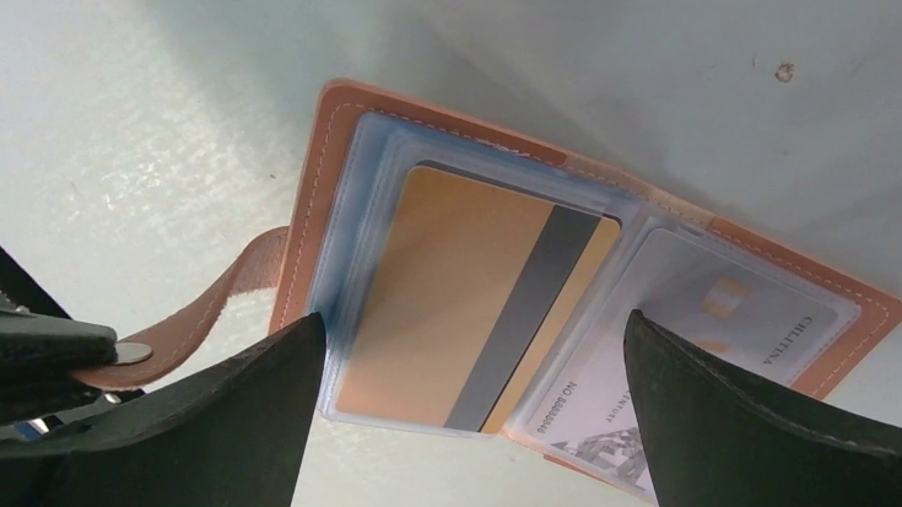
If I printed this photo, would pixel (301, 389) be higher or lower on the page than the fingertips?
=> lower
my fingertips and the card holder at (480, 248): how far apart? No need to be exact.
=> around 3 centimetres
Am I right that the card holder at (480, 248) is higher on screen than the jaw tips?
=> yes
